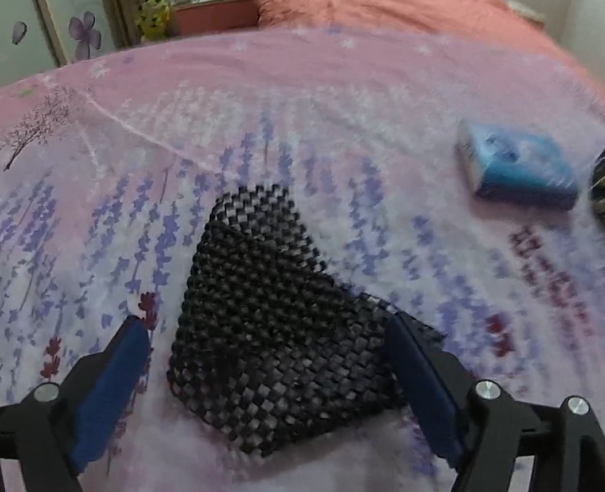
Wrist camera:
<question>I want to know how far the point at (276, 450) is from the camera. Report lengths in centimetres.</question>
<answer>10.4 cm</answer>
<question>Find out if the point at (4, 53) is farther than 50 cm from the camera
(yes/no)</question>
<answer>yes</answer>
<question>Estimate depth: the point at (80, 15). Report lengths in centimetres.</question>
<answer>114.7 cm</answer>
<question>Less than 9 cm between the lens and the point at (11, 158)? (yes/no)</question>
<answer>no</answer>
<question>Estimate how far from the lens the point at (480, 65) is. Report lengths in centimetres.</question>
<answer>29.1 cm</answer>
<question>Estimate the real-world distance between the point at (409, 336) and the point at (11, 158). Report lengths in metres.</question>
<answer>0.304 m</answer>
